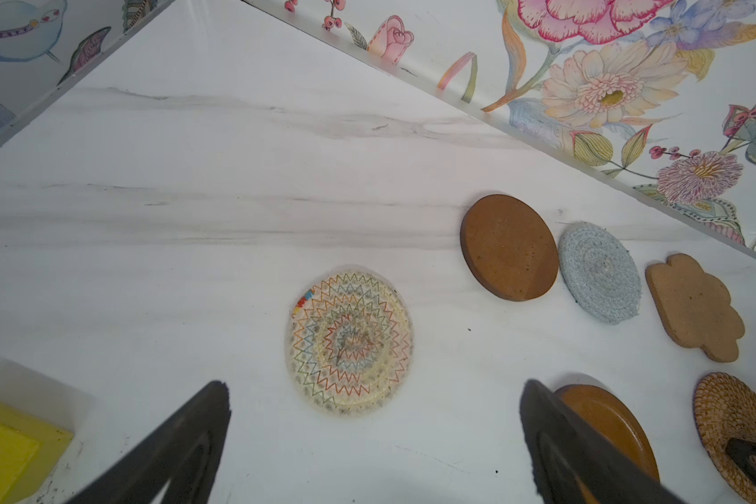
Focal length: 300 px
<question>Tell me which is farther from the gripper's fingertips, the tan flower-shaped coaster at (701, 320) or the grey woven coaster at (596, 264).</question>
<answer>the tan flower-shaped coaster</answer>
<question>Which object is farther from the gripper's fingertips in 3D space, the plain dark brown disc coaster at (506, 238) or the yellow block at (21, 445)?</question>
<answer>the plain dark brown disc coaster</answer>
